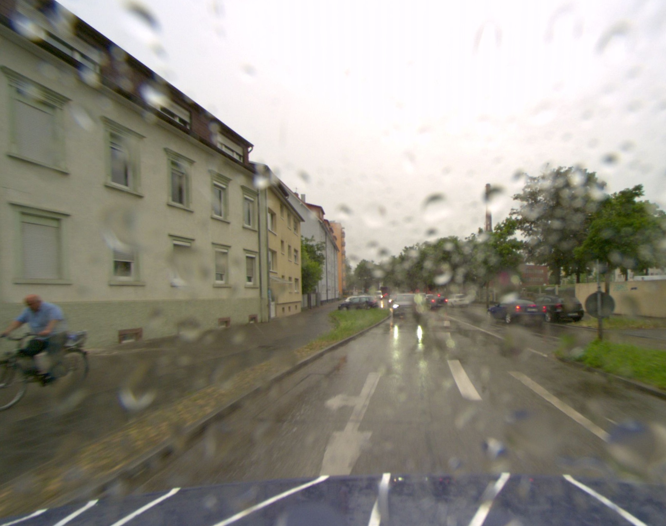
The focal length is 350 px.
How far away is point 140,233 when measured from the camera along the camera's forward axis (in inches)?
584

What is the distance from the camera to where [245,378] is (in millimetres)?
7130

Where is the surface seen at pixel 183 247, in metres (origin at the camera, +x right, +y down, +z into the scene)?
(-6.35, -0.55, 16.87)

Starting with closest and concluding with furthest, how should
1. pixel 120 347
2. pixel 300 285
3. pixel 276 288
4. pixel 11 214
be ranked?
1. pixel 11 214
2. pixel 120 347
3. pixel 276 288
4. pixel 300 285

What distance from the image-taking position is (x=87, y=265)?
42.1ft

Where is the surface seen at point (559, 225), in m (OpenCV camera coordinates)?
(18.36, -3.11, 26.40)

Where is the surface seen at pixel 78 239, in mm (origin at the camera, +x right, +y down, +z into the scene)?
(-7853, -650, 12675)

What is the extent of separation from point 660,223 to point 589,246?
259 cm

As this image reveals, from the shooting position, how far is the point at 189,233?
17135mm

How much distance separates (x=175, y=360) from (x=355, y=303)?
83.4 ft

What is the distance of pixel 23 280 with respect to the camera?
11.3 m

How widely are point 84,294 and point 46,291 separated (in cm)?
106

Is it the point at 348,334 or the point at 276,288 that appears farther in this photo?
the point at 276,288

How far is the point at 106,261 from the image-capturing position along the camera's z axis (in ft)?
44.0

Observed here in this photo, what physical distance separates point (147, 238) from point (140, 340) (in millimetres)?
3902

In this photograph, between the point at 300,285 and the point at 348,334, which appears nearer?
the point at 348,334

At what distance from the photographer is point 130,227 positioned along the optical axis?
568 inches

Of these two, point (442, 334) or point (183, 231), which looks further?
point (183, 231)

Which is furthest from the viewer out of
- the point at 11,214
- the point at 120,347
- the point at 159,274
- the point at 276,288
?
the point at 276,288

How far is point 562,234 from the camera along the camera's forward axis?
92.0 ft

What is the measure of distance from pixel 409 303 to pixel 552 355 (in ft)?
49.1

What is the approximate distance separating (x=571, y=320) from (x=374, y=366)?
47.6 ft

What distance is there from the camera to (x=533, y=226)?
30.2 m
